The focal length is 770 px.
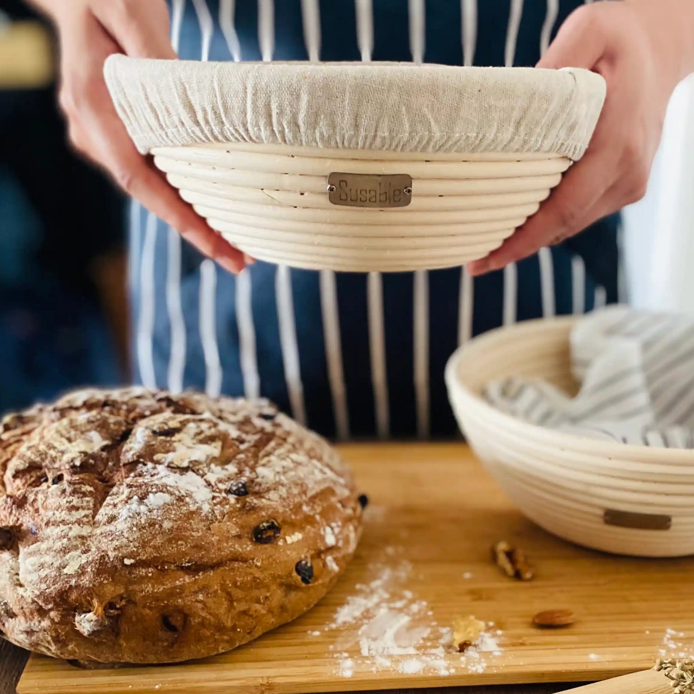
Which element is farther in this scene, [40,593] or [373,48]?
[373,48]

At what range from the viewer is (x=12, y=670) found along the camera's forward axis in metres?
0.62

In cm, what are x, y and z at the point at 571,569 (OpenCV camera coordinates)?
(21, 21, 73)

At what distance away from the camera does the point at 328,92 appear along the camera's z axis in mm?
465

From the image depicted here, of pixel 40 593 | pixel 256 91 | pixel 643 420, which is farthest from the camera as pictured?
pixel 643 420

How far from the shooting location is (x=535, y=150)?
521 millimetres

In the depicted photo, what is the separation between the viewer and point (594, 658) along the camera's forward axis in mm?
604

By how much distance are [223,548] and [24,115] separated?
4.98 ft

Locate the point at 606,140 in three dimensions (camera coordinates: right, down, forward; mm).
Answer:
(196, -156, 582)

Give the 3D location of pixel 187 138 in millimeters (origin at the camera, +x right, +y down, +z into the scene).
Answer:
(-106, -139, 519)

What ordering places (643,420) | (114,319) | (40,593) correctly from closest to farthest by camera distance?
(40,593)
(643,420)
(114,319)

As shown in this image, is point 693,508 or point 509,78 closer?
point 509,78

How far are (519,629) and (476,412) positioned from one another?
20 centimetres

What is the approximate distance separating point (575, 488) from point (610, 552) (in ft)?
0.38

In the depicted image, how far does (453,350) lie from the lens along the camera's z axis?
1016 millimetres

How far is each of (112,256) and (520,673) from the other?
160 centimetres

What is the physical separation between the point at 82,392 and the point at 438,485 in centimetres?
40

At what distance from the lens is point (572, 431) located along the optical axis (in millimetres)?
743

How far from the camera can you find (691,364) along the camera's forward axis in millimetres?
867

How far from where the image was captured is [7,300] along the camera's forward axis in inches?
71.7

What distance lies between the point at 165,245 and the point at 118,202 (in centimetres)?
98

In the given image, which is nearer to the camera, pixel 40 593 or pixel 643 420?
pixel 40 593

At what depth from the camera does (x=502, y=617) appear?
66cm
